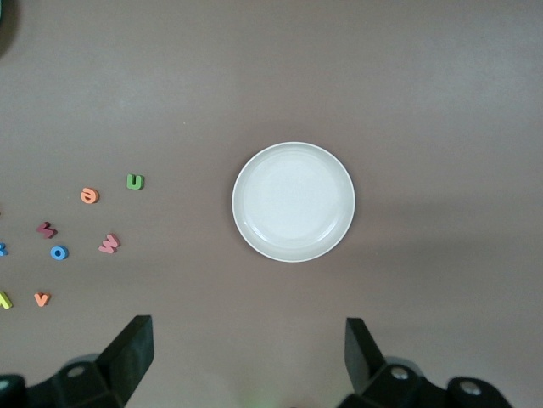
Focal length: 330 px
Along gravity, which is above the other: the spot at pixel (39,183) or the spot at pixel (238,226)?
spot at pixel (238,226)
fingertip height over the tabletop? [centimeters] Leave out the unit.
39.5
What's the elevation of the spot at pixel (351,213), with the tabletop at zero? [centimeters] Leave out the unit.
2.1
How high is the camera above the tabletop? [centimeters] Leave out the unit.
54.2
